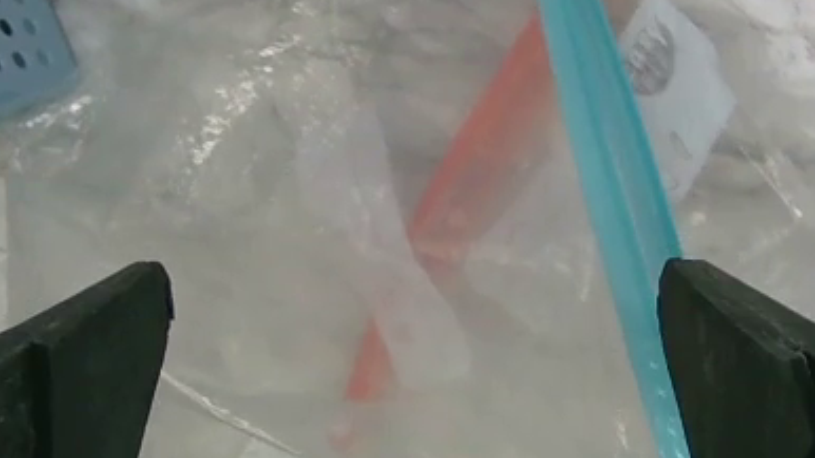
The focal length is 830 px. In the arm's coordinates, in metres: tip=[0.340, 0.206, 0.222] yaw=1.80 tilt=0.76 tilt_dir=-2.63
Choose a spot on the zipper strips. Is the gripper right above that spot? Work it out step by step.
Zipper strips: pixel (596, 188)
Going straight down, the gripper lands at: (548, 138)
Error right in the image ≈ 0.025 m
Error up in the image ≈ -0.004 m
Image right, in the arm's axes = (cos(yaw), sin(yaw)) = (cos(1.80), sin(1.80)) = (-0.227, 0.974)
Image up, in the arm's axes = (-sin(yaw), cos(yaw)) = (-0.974, -0.227)
Move = error right * image right + error up * image up = 0.025 * (-0.227, 0.974) + (-0.004) * (-0.974, -0.227) = (-0.002, 0.025) m
Target = tip + move = (0.340, 0.206) + (-0.002, 0.025) = (0.338, 0.231) m
Length of the move = sqrt((-0.002)^2 + 0.025^2) = 0.025 m
Lined up (within 0.02 m)? 0.025 >= 0.02, so no
